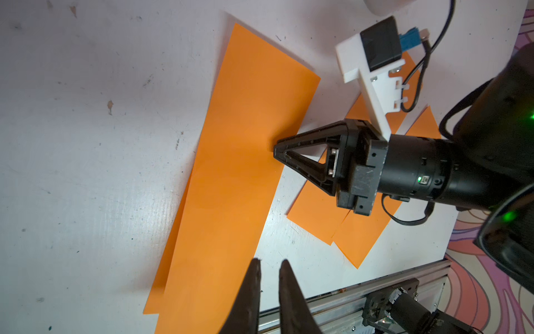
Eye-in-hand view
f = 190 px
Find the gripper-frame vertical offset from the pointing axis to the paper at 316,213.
down: 9.8 cm
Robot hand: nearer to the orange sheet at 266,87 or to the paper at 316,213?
the orange sheet
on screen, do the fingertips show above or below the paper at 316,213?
below
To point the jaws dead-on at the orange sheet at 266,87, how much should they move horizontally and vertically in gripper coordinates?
left: 0.2 cm, up: 6.6 cm
